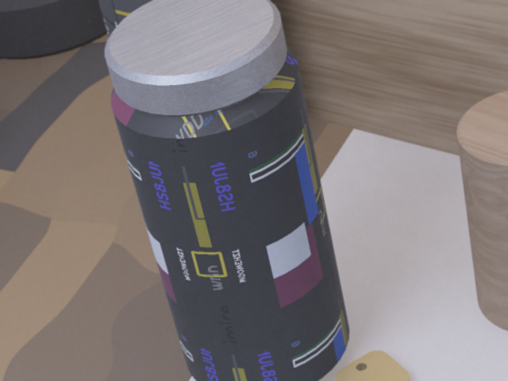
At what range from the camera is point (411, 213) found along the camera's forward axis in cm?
59.6

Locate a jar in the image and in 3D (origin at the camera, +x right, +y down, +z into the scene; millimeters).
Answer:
[229, 187], at (-8, -1, 463)

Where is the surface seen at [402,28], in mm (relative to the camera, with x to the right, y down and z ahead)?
(60, -65, 597)

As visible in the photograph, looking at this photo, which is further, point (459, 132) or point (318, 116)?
point (318, 116)

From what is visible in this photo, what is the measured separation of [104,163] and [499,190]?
0.754 ft

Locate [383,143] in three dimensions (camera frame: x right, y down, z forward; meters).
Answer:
(0.056, -0.020, 0.639)

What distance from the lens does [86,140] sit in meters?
0.68

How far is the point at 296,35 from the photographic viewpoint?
63.7 cm

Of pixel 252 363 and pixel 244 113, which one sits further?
pixel 252 363

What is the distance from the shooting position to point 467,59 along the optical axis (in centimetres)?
58.6

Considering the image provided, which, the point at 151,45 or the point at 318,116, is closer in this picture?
the point at 151,45

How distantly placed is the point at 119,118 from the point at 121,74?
1.9cm

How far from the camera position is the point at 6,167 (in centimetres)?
67.7

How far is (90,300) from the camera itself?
1.934 ft

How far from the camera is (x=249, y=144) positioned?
456 millimetres

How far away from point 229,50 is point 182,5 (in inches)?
1.43

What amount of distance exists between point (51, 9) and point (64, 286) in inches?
7.37

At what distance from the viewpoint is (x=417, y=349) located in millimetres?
533
